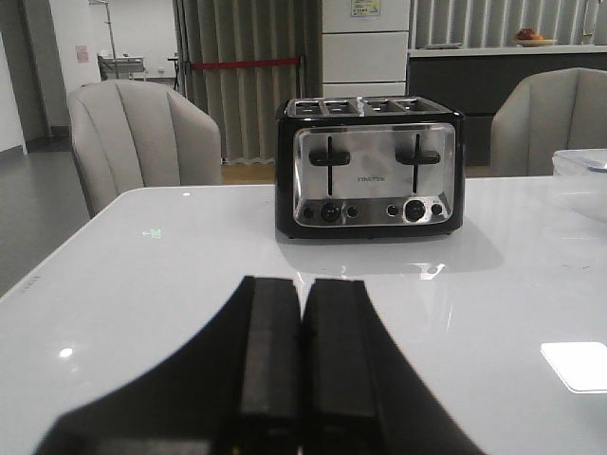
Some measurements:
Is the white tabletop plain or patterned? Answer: Plain
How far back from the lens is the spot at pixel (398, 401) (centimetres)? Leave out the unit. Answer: 7.4
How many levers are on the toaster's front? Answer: Two
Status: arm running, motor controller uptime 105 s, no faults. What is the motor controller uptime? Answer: 105 s
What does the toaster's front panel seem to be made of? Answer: Shiny metal
